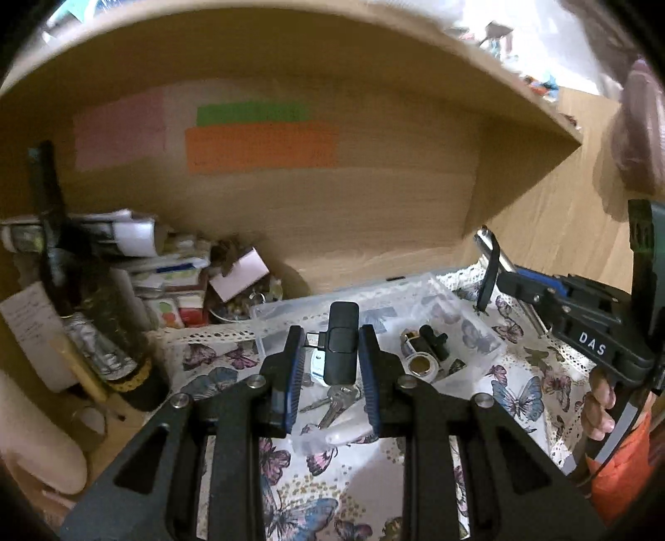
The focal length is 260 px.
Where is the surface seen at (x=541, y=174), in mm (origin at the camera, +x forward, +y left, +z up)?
(307, -361, 164)

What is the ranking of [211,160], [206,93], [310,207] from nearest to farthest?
[206,93] < [211,160] < [310,207]

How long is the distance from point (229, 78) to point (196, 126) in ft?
0.24

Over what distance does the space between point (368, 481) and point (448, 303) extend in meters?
0.33

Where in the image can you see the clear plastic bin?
(466, 325)

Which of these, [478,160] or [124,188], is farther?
[478,160]

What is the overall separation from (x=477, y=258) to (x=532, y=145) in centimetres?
26.9

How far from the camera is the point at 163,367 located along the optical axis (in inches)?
10.05

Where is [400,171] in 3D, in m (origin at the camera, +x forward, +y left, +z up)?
(0.391, -0.113, 0.162)

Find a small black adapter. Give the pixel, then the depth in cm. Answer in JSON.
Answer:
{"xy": [342, 346], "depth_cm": 12.0}

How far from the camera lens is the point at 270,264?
39.5cm

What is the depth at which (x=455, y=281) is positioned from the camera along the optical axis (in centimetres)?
46.1

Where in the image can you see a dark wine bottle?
(83, 308)

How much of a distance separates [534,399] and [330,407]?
271 mm

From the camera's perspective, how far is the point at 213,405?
6.7cm

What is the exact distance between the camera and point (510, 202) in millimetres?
387

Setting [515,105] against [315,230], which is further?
[315,230]

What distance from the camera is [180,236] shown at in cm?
29.0

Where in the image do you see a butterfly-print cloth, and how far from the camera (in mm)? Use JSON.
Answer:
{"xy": [520, 395], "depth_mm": 249}

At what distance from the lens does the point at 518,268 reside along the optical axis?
172 mm

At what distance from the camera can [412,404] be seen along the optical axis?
0.07 metres
